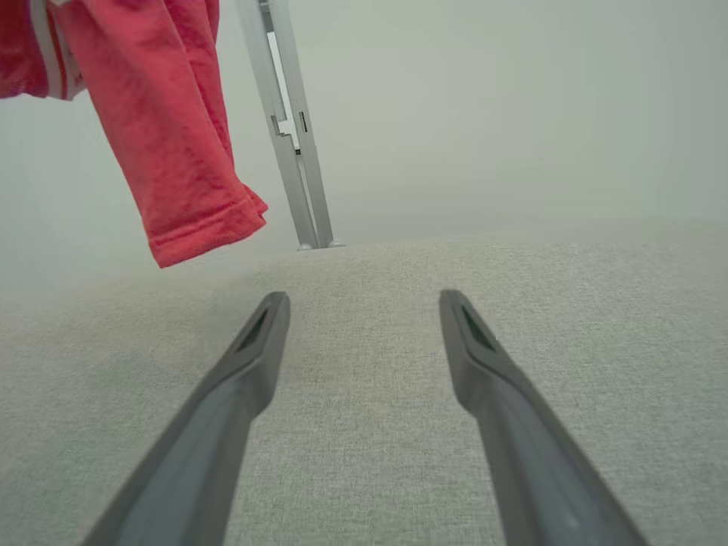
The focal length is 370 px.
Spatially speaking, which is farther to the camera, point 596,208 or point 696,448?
point 596,208

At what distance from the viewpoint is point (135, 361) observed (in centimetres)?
31.5

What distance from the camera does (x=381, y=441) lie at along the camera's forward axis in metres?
0.222

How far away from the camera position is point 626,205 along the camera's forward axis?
735 millimetres

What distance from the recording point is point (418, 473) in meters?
0.204

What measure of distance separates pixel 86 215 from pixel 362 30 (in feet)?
2.333

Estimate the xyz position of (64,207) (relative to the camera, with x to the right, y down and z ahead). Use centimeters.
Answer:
(-67.8, -14.8, 80.6)

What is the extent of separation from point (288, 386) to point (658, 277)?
32.4 cm

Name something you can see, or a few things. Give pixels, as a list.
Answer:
- red garment (168, 136)

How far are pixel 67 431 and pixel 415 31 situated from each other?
0.695 meters

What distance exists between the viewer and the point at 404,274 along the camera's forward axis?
381 millimetres

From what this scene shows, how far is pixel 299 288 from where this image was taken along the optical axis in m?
0.385

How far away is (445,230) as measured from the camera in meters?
0.784

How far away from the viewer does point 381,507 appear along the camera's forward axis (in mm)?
192

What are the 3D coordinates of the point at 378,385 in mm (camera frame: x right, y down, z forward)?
(10, 78, 258)

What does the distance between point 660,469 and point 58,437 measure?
14.92 inches

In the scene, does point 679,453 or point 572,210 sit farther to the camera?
point 572,210
